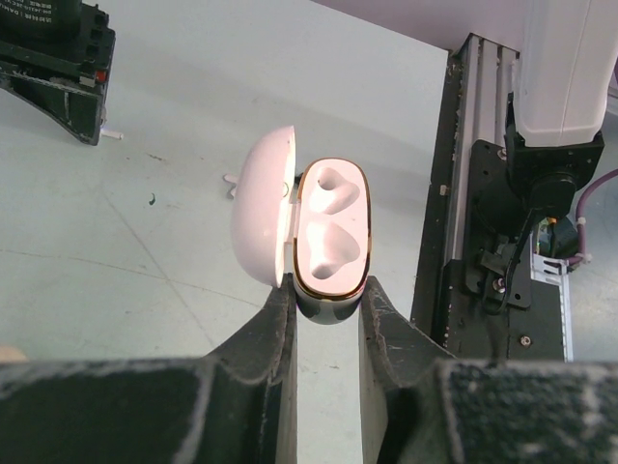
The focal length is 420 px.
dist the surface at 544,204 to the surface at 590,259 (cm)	16
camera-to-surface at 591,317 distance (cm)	39
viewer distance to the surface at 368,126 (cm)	47
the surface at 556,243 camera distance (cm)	43
